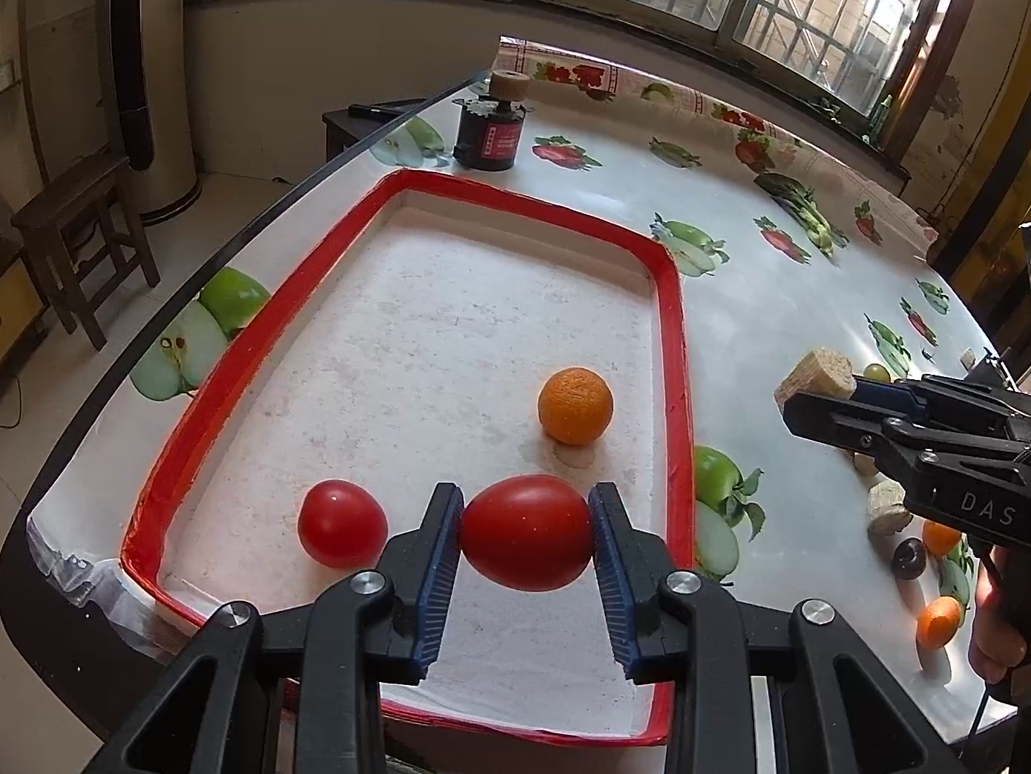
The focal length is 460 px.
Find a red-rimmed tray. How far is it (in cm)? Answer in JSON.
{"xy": [677, 366], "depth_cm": 23.6}
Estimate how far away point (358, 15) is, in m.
1.087
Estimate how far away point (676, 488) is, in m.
0.192
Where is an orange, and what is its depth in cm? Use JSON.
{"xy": [575, 406], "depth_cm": 19.7}
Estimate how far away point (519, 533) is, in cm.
10.3
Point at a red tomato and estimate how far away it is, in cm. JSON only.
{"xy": [526, 530], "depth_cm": 10.3}
